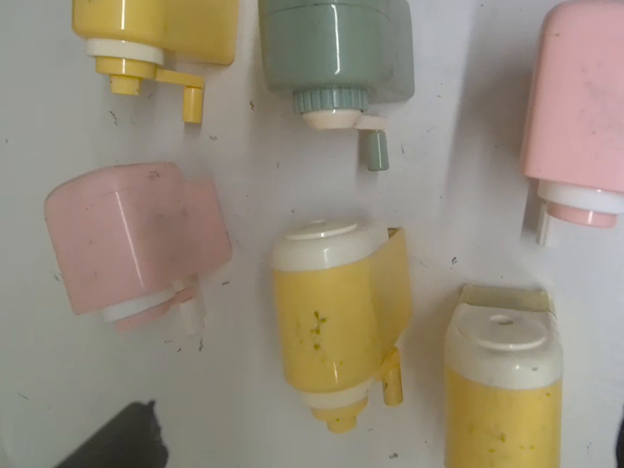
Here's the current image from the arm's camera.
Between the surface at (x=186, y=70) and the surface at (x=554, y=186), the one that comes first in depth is the surface at (x=554, y=186).
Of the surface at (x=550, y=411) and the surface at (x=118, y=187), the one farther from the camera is the surface at (x=118, y=187).
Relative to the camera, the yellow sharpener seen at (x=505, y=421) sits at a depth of 167 millimeters.
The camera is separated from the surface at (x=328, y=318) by 195 millimeters.
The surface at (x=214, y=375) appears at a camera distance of 331 millimeters.
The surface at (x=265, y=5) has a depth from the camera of 187 millimeters.
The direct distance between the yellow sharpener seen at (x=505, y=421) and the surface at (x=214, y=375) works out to 210 millimeters.
